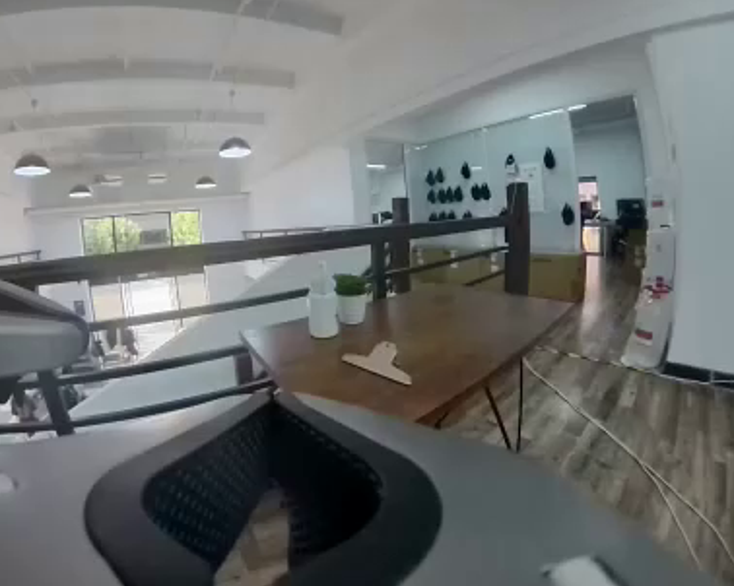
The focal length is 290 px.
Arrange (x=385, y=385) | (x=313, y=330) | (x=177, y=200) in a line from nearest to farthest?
(x=385, y=385), (x=313, y=330), (x=177, y=200)

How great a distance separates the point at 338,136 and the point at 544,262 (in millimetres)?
3137

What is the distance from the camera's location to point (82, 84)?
220.0 cm

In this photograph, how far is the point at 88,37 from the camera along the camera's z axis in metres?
1.649

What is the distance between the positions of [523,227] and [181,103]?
5.342m

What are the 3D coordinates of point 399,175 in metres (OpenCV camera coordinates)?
(0.638, -2.058, 5.124)

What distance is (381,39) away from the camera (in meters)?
2.793

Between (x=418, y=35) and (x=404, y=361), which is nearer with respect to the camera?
(x=404, y=361)

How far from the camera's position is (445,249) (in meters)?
4.729

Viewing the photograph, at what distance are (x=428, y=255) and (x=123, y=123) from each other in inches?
226.34

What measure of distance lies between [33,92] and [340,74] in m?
4.692

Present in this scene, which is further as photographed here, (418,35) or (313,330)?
(418,35)

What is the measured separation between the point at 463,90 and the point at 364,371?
2754 millimetres

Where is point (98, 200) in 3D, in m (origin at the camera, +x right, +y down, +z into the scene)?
(-5.352, -1.803, 4.128)

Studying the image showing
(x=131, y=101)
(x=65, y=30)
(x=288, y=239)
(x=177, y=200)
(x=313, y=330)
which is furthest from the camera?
(x=177, y=200)

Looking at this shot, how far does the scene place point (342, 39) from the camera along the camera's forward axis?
3198 mm

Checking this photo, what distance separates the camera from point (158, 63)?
2727 mm

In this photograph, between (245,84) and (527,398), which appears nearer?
(527,398)

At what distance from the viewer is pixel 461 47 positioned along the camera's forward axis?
2.207 m

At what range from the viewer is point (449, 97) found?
253.4 cm

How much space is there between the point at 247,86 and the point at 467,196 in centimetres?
395.9

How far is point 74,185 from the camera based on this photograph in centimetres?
375.0

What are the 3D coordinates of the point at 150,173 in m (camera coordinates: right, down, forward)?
(-4.350, -2.448, 4.619)
